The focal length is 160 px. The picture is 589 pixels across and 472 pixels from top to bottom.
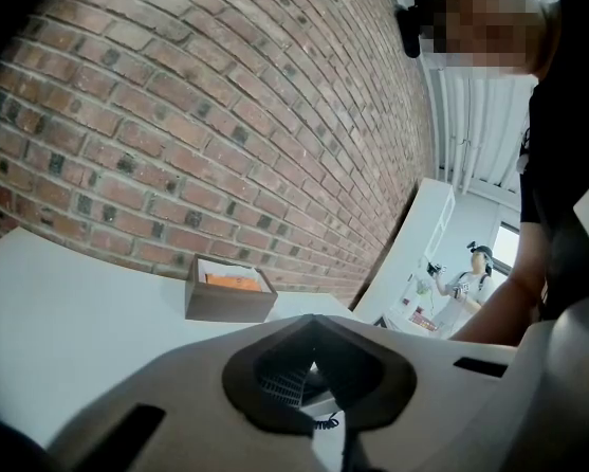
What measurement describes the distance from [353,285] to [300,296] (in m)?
0.678

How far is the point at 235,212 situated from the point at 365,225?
750mm

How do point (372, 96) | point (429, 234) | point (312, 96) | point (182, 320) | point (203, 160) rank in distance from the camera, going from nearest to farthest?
point (182, 320)
point (203, 160)
point (312, 96)
point (372, 96)
point (429, 234)

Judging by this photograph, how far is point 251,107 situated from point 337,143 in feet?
1.103

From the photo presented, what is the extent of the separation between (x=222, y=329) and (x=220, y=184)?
342 millimetres

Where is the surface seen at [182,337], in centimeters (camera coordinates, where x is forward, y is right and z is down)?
(24.5, -21.6, 18.9)

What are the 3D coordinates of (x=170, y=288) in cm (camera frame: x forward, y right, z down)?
(34.0, -30.9, 12.8)

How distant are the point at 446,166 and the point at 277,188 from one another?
226.6 cm

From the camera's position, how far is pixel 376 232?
3.432 feet

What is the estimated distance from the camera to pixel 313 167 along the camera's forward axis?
1.701ft

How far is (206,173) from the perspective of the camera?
0.348m

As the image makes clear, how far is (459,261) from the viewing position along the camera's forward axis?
59.71 inches

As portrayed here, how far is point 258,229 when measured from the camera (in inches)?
19.52

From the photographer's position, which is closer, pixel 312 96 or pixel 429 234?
pixel 312 96

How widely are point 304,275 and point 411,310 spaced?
988 millimetres

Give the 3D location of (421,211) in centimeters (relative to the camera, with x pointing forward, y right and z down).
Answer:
(108.7, 105.3, -21.1)

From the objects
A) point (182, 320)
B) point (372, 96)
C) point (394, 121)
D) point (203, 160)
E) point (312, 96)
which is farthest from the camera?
point (394, 121)

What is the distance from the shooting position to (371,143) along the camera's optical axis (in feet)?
2.096

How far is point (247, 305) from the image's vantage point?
357 millimetres

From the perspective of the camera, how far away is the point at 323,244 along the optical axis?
2.372ft

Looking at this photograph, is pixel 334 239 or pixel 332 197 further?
pixel 334 239

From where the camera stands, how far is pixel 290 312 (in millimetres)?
520

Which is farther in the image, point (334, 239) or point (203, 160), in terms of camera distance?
point (334, 239)
